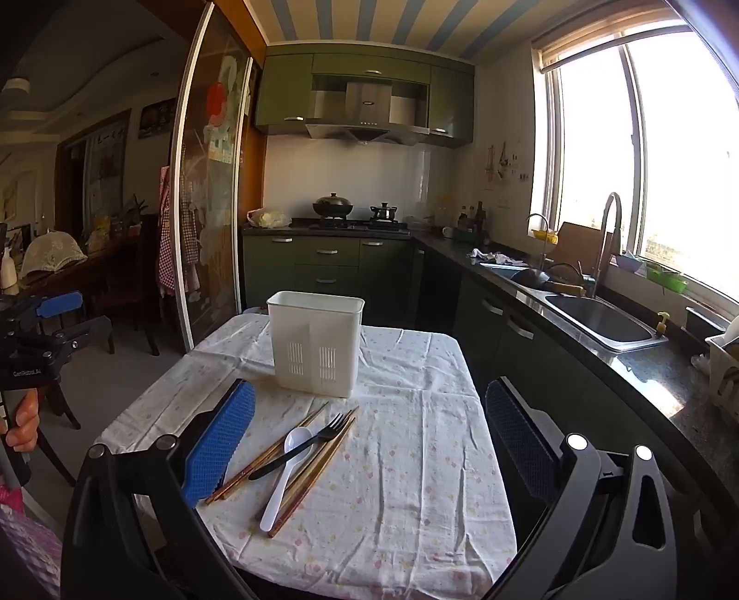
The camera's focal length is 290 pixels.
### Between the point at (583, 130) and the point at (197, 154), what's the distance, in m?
2.064 meters

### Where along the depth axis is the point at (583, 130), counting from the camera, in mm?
989 millimeters

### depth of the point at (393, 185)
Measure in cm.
241.8 centimeters

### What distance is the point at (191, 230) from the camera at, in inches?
48.3 inches

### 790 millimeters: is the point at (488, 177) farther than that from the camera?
Yes

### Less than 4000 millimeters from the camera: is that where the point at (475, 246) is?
Yes

